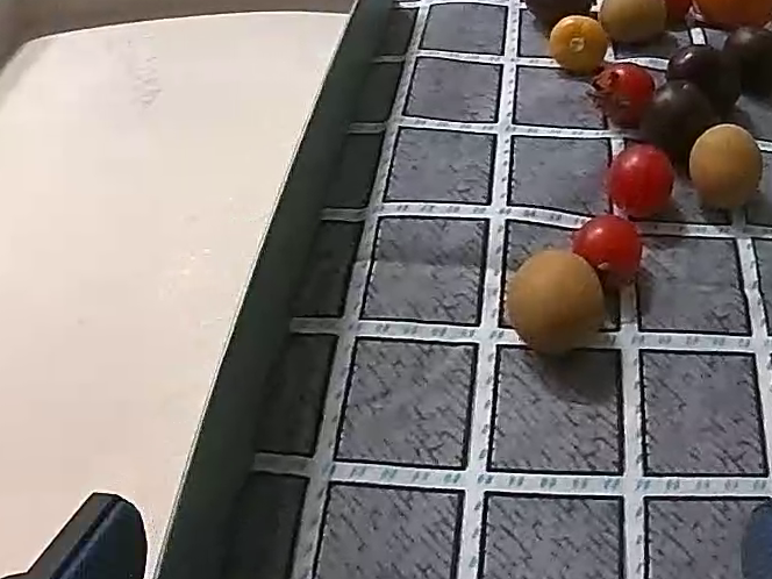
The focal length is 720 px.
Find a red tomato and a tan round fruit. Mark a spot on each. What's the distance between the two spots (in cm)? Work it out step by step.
Red tomato: at (642, 173), depth ≈ 21.1 cm
Tan round fruit: at (551, 299), depth ≈ 18.2 cm
Gap across the image ≈ 5.1 cm
Depth gap = 21.1 - 18.2 = 2.9 cm
Straight-line distance = √(gap across the image² + depth gap²) = √(5.1² + 2.9²) = 5.9 cm
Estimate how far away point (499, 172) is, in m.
0.233
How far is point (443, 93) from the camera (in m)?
0.261
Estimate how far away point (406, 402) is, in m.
0.188
